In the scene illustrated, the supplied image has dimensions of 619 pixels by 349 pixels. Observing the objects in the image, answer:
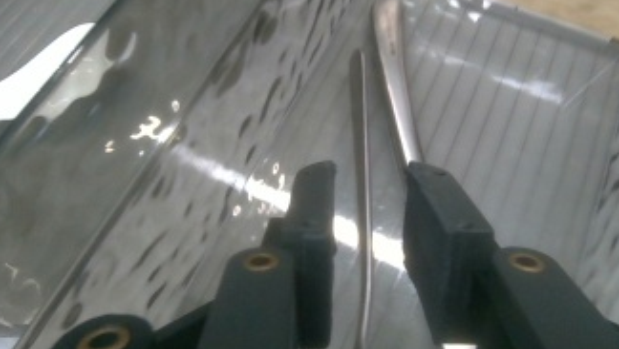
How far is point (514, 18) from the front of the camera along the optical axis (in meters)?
0.218

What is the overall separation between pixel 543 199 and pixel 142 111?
0.180 meters

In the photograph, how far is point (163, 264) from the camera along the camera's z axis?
153 mm

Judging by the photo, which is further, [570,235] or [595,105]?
[595,105]

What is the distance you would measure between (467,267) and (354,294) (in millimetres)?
105

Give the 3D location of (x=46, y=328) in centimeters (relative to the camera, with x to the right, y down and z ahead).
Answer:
(-6.6, 3.9, 10.8)

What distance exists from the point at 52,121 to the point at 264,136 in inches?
3.49

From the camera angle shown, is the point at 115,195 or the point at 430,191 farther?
the point at 115,195

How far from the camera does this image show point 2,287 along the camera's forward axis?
0.147 metres

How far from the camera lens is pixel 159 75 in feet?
0.568

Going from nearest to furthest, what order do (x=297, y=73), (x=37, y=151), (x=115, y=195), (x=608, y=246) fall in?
(x=37, y=151) < (x=608, y=246) < (x=115, y=195) < (x=297, y=73)

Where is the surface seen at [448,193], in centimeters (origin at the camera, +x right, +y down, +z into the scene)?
(3.0, 0.4, 8.8)

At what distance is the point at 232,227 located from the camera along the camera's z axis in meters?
0.188

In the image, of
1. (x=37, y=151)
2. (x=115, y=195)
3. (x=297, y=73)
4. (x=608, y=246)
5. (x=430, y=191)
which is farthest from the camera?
(x=297, y=73)

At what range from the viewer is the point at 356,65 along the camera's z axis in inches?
8.39

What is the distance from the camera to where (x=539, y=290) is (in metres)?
0.062

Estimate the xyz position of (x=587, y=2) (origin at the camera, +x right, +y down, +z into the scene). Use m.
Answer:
(0.141, -0.087, 0.200)

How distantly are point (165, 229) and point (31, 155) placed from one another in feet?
0.153

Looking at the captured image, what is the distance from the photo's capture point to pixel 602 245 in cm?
16.1

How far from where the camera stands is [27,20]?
0.775ft

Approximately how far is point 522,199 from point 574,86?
70mm

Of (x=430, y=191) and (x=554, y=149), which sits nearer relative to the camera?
(x=430, y=191)

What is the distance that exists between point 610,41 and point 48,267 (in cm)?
28.4
